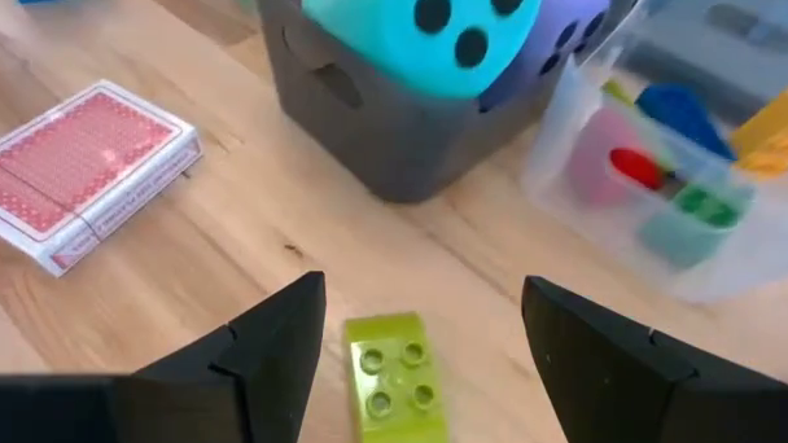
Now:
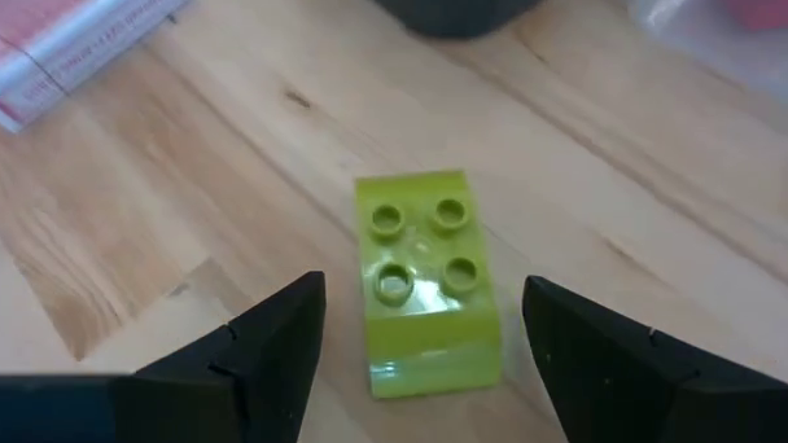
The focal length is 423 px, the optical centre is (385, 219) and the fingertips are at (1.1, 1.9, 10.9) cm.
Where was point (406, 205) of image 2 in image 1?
[386, 348]
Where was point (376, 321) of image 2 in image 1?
[369, 432]
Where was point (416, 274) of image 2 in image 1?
[395, 398]
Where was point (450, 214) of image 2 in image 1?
[413, 353]
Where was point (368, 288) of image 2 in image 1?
[363, 408]
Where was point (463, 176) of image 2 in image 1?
[418, 318]
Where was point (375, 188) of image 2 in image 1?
[360, 329]
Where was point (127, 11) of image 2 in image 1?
[157, 175]
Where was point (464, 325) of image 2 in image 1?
[426, 434]
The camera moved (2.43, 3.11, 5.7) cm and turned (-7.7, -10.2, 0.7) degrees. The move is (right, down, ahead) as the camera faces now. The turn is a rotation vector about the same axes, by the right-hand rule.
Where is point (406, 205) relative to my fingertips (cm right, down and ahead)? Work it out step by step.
In image 1: (386, 348)
Lens distortion: small
With the camera's turn undone = (386, 348) rotated by (7.7, 10.2, -0.7) degrees = (462, 289)
Shift in y = 289 - 205 = 84 px
Pixels from centre = 289 - 219 = 70 px
Depth = (focal length * move down - pixels from centre * move ahead) / shift = (423 * 3.11 - 70 * 5.7) / 84 = (1315.53 - 399) / 84 = 916.53 / 84 = 10.9 cm
Right of the camera = (x - centre x) * depth / focal length = (406 - 385) * 10.9 / 423 = 0.5 cm
Down from the camera = (y - centre y) * depth / focal length = (205 - 219) * 10.9 / 423 = -0.4 cm
From the fingertips = (right, down, depth) - fingertips = (0.5, -0.4, 10.9) - (1.1, 1.9, 10.9) = (-0.6, -2.3, 0.0) cm
Would the fingertips close on that exact spot? no
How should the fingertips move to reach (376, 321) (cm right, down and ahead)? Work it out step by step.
In image 1: (369, 432)
Lens distortion: small
With the camera's turn undone = (369, 432) rotated by (7.7, 10.2, -0.7) degrees = (446, 366)
Shift in x = 446 - 376 = 70 px
Pixels from centre = 446 - 385 = 61 px
Depth = (focal length * move right - pixels from centre * move ahead) / shift = (423 * 2.43 - 61 * 5.7) / 70 = (1027.89 - 347.7) / 70 = 680.19 / 70 = 9.7 cm
Right of the camera = (x - centre x) * depth / focal length = (376 - 385) * 9.7 / 423 = -0.2 cm
Down from the camera = (y - centre y) * depth / focal length = (321 - 219) * 9.7 / 423 = 2.3 cm
From the fingertips = (right, down, depth) - fingertips = (-0.2, 2.3, 9.7) - (1.1, 1.9, 10.9) = (-1.3, 0.4, -1.2) cm
Would the fingertips close on that exact spot? yes
